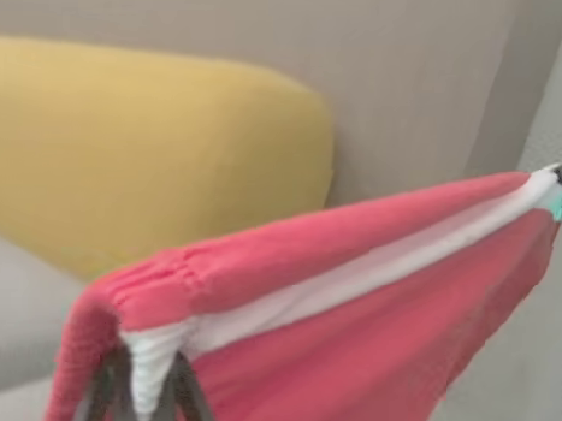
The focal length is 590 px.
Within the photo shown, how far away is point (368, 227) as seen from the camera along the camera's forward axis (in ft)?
0.469

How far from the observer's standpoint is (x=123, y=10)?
1281 millimetres

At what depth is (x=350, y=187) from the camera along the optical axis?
0.993m

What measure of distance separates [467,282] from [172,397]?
0.111m

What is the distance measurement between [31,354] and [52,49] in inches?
24.94

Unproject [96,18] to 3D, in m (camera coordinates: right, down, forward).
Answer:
(-0.402, -0.422, 1.325)

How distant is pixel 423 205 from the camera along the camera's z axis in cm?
15.7

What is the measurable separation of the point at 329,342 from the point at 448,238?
0.143ft

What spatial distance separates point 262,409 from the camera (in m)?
0.131

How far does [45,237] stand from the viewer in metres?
0.957

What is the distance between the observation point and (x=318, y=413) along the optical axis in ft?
0.478

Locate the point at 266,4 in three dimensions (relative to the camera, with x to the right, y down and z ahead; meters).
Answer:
(-0.031, -0.341, 1.082)

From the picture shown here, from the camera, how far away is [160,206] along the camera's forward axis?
81.5cm

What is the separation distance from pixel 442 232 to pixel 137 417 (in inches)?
3.98

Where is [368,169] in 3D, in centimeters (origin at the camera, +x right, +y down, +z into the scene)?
(12.8, -5.8, 97.8)

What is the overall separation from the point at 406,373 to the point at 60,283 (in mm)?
746

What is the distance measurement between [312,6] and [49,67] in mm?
437

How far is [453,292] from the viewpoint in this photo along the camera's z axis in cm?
17.3
